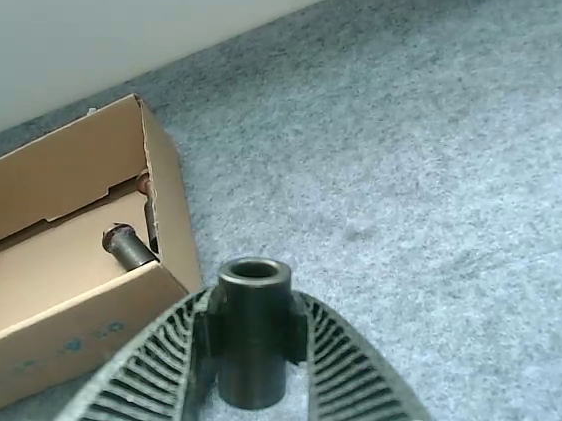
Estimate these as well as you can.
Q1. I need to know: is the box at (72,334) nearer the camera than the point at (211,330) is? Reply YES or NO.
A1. NO.

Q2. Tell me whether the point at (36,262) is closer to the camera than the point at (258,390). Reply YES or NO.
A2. NO.

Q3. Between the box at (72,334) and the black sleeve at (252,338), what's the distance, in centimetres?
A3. Around 14.6 cm.

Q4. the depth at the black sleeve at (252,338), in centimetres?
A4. Around 10.4 cm.

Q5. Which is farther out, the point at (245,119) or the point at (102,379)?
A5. The point at (245,119).

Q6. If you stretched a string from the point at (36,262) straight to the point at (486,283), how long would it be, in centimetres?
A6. Around 27.8 cm.

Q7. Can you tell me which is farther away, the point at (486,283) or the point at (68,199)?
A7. The point at (68,199).

